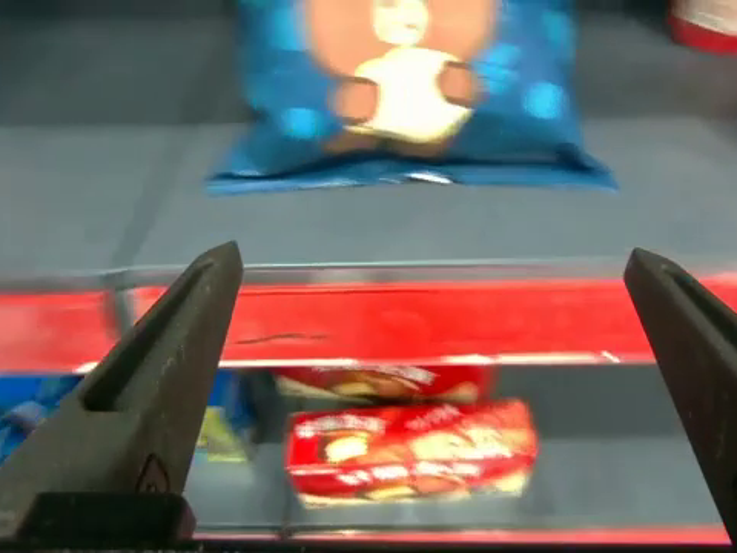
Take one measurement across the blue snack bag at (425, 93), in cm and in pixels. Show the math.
Real size ≈ 15.7 cm
Edge pixels: (246, 96), (568, 91)
Size in the image = √((568 − 246)² + (96 − 91)²) = 322 px
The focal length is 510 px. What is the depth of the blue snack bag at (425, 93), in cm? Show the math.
Depth = focal length × real size / size in the image = 510 × 15.7 / 322 = 24.9 cm
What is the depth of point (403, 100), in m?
0.232
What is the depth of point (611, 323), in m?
0.233
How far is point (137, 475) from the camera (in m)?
0.070
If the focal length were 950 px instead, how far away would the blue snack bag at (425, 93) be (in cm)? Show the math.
Depth = focal length × real size / size in the image = 950 × 15.7 / 322 = 46.3 cm
